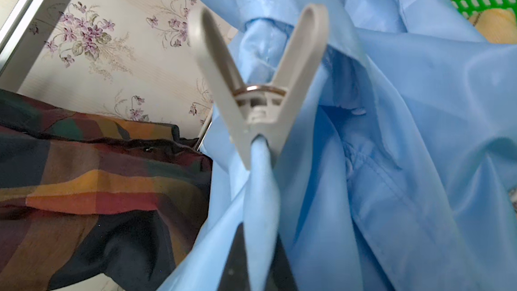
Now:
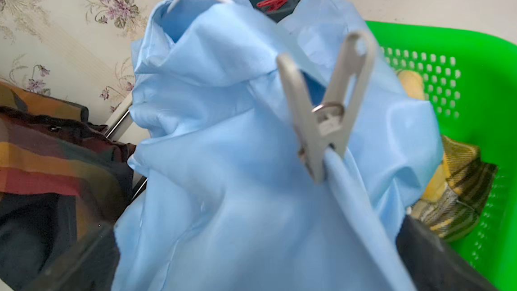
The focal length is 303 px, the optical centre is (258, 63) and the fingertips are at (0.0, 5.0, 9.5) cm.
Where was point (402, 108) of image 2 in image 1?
[485, 61]
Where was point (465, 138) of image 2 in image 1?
out of view
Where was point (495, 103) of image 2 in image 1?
out of view
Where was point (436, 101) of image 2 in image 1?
out of view
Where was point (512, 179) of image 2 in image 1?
out of view
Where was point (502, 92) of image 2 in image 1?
out of view
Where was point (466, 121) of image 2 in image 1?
out of view
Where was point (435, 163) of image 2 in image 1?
out of view
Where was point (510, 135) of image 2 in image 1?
out of view
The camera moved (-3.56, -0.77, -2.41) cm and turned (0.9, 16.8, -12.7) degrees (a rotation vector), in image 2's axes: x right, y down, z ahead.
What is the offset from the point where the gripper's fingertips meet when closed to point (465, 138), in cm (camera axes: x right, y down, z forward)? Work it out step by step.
In image 1: out of view, so can't triangulate
Depth by eye: about 27.4 cm
Right of the camera: about 18.7 cm
Down from the camera: about 6.3 cm
From the fingertips = (right, down, depth) - fingertips = (18.7, 6.3, 27.4) - (0.0, 5.0, 9.5) = (18.7, 1.3, 17.9) cm
Between the fingers? no
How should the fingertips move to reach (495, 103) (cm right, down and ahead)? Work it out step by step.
In image 1: out of view, so can't triangulate
Depth by eye: about 23.0 cm
Right of the camera: about 17.9 cm
Down from the camera: about 2.8 cm
From the fingertips = (right, down, depth) - fingertips = (17.9, 2.8, 23.0) - (0.0, 5.0, 9.5) = (17.9, -2.2, 13.5) cm
Between the fingers? no
